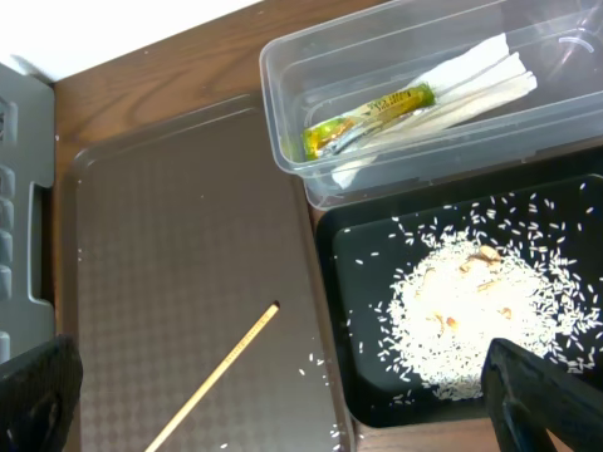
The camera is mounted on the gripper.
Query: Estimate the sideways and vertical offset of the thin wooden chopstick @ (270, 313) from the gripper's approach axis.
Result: Left 0.7 cm, then down 17.5 cm
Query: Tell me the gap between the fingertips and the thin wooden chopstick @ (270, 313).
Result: Approximately 31.1 cm
